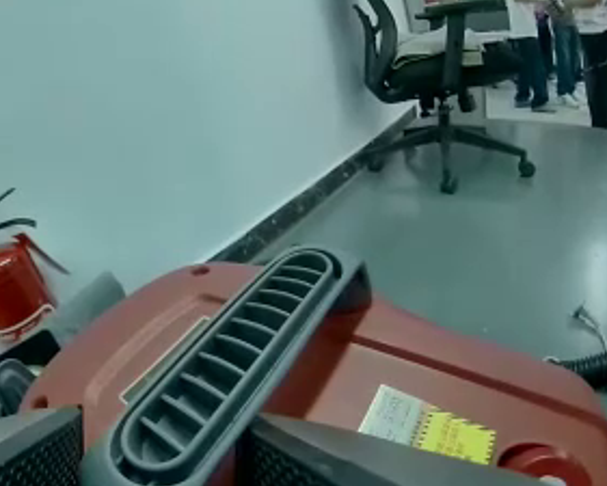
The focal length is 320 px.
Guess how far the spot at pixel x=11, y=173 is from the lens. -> 16.0 in
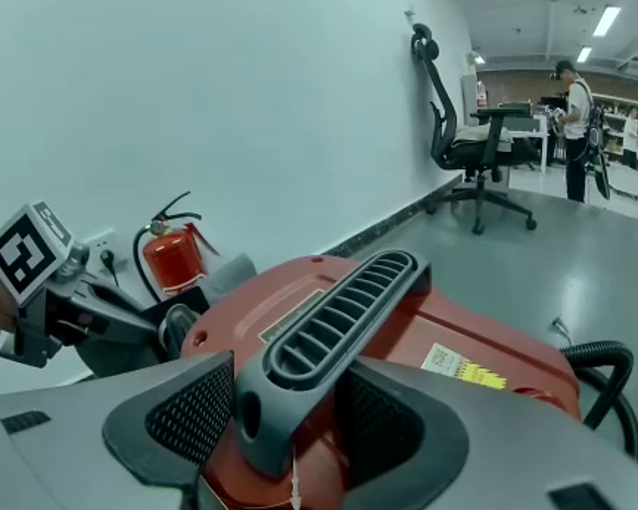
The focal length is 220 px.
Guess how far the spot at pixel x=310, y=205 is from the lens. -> 32.4 in
